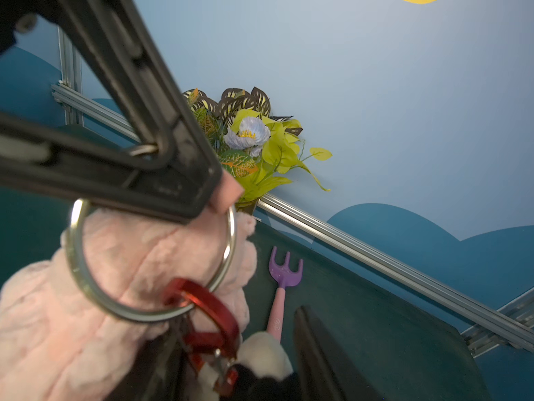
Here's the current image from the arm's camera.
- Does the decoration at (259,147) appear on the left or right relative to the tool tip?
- Right.
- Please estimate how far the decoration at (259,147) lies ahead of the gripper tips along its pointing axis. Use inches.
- Approximately 11.1 in.
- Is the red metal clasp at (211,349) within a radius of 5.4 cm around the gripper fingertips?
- Yes.
